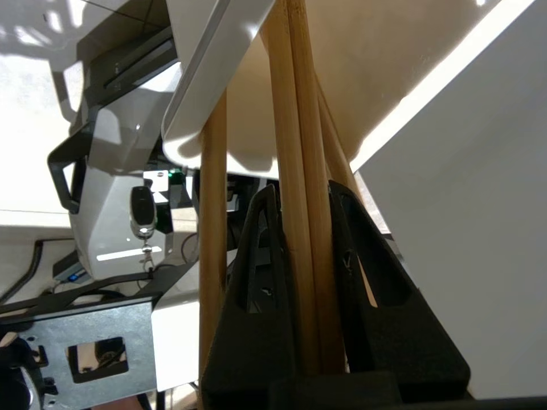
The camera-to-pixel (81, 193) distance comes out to 59.8 centimetres.
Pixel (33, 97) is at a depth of 68.5 centimetres.
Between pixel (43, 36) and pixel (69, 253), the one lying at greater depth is pixel (69, 253).
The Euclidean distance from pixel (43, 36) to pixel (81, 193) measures 26.9 centimetres.
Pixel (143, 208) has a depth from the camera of 42.3 centimetres.
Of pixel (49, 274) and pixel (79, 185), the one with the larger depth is pixel (49, 274).
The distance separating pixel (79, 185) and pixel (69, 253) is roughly 56.2 centimetres.
